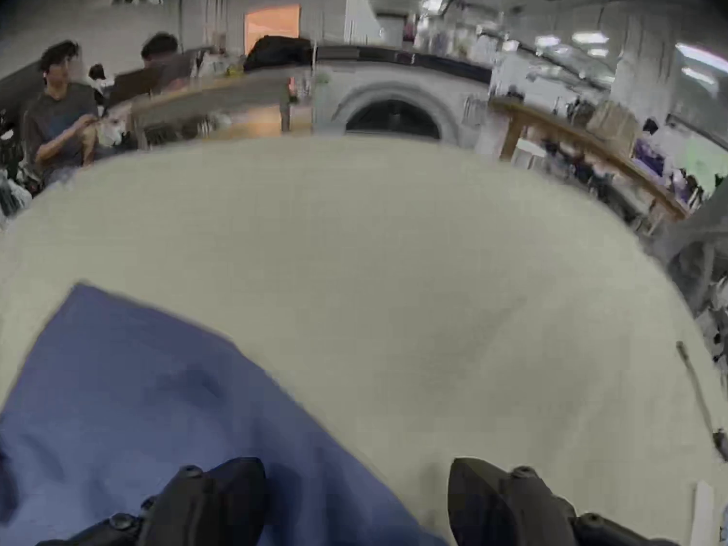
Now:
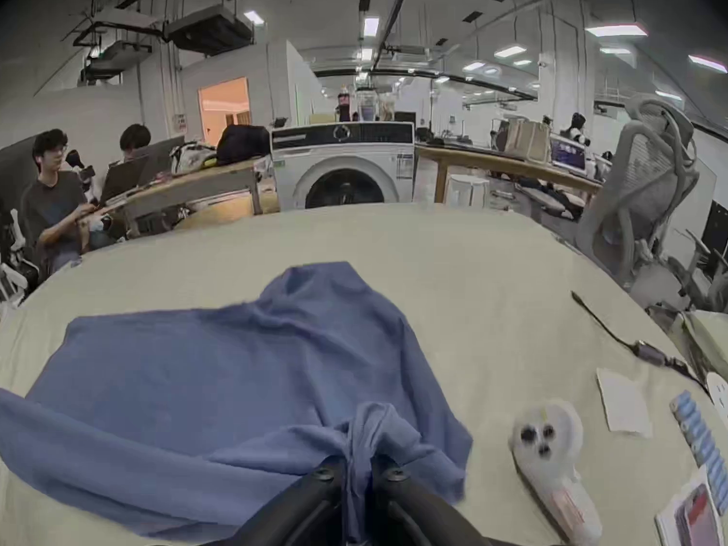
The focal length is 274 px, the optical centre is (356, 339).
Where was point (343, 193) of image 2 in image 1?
[391, 124]
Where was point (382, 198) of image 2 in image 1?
[438, 138]
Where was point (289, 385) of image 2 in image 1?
hidden
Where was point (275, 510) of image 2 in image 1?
on the gripper
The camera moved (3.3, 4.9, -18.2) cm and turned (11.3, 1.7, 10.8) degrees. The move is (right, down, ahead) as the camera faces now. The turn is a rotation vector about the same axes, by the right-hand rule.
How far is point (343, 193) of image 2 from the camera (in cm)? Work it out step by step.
Match in image 1: (391, 124)
Lens distortion: too large to triangulate
Depth by eye ≈ 108.3 cm
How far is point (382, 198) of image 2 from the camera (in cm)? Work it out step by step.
Match in image 1: (438, 138)
Lens distortion: too large to triangulate
Depth by eye ≈ 110.0 cm
